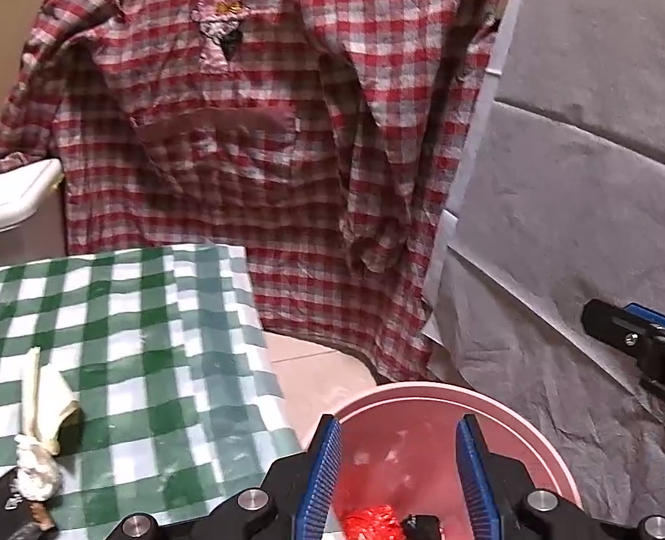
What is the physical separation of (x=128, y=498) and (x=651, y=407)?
1.333ft

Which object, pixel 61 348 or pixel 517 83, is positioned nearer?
pixel 61 348

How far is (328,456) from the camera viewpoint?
98mm

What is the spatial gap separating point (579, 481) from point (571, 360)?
12.8cm

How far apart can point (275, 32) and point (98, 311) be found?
445 mm

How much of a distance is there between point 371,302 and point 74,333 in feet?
1.635

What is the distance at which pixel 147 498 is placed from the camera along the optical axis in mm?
205

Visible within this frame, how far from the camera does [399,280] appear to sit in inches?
24.40

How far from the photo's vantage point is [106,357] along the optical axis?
0.976 feet

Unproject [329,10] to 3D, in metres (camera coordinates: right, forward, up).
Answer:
(-0.020, 0.444, 0.342)

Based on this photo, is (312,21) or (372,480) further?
(312,21)

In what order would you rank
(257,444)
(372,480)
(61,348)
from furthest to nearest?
(372,480) > (61,348) > (257,444)

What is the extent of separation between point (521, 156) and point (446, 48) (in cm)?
19.8

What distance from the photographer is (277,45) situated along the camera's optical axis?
52.9cm

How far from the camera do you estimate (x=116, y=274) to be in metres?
0.391

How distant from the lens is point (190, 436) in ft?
0.814

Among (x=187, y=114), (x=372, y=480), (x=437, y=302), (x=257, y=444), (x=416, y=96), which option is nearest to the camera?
(x=257, y=444)

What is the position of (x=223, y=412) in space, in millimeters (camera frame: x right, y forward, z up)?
(-82, 268, -100)

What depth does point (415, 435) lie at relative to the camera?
375mm

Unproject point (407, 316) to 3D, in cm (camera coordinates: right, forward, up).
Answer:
(11.5, 60.5, -7.2)

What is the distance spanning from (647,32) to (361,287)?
579 mm

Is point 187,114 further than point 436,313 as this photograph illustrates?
Yes

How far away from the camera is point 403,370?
2.054ft
